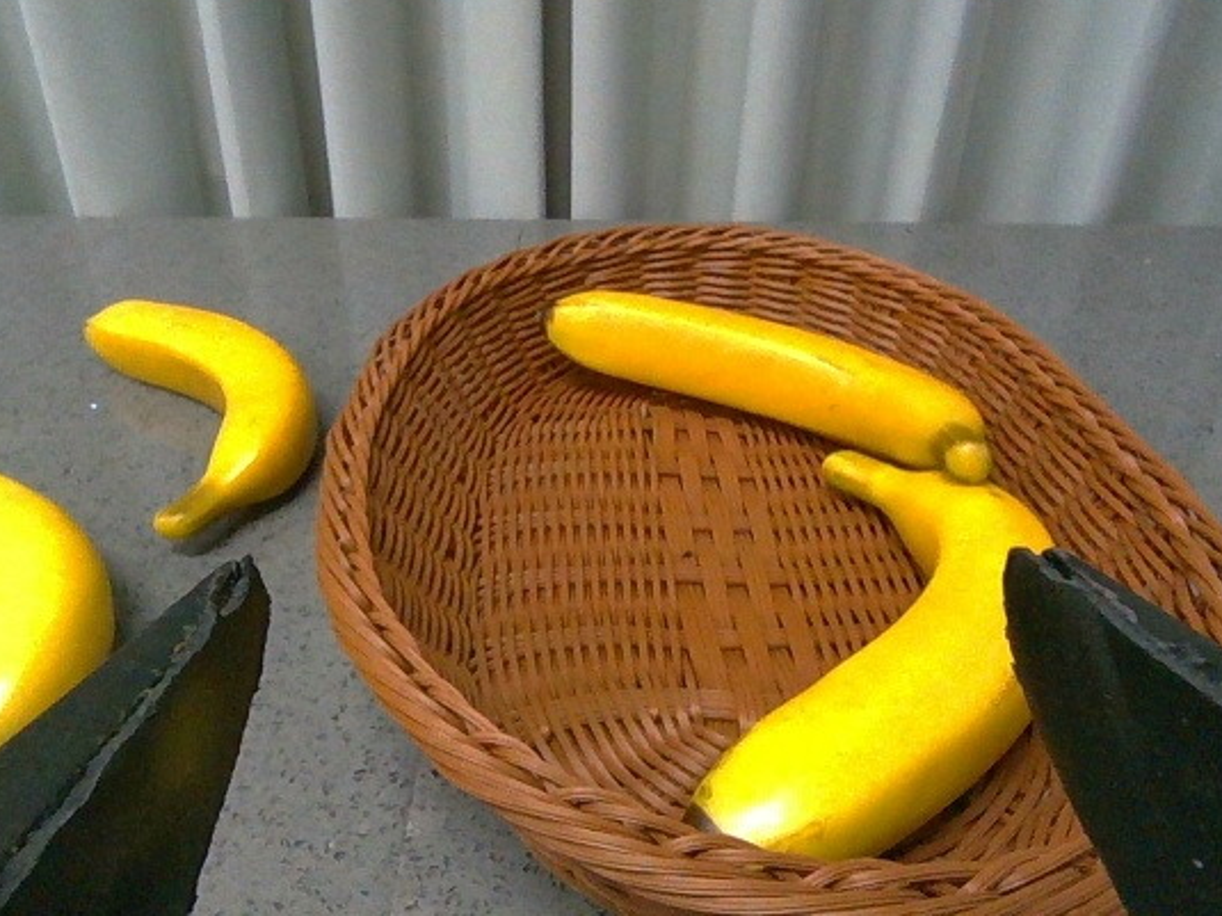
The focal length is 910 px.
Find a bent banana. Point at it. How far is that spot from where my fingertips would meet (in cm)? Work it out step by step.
Where the fingertips would meet: at (604, 583), depth ≈ 10.0 cm
Bent banana: at (823, 384), depth ≈ 35.8 cm
Ahead = object depth - fingertip depth = 35.8 - 10.0 = 25.8 cm
Right of the fingertips ≈ 10.6 cm
Down from the fingertips ≈ -2.0 cm
Total distance = sqrt(ahead^2 + right^2 + down^2) = sqrt(25.8^2 + 10.6^2 + (-2.0)^2) = 28.0 cm
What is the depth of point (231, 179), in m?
0.664
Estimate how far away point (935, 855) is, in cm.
21.7
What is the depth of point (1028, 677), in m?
0.097
